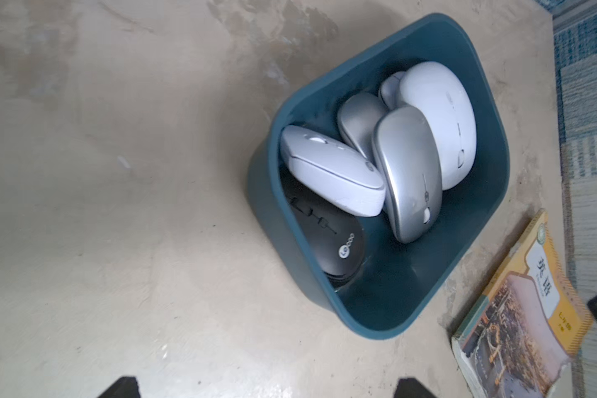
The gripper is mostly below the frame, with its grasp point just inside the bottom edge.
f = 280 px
What side-to-side motion aligns the claw with the white mouse seen at [328, 166] in cm? Use signs: + is left.
-4.0
Is the dark teal storage box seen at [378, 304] left or right of the gripper, and by how much in cm? Use signs: + is left.
-8.5
As viewed from the wrist camera, by how much is the grey mouse seen at [403, 142] above or below the gripper's line in cm? Positive means up.
+4.9
Self-check: in my camera frame, up or down to aim at the white mouse seen at [328, 166]?
up
Depth reading at the black mouse seen at [331, 226] in cm?
20.6
Lateral shift needed to align the end effector with the black mouse seen at [331, 226] in cm? Count left as positive.
-4.5
Do you need to move left to be aligned with the grey mouse seen at [403, 142]?
no
Compute the distance along the gripper's forward axis from the finger tips to the grey mouse seen at [403, 142]. Use cm.
16.2
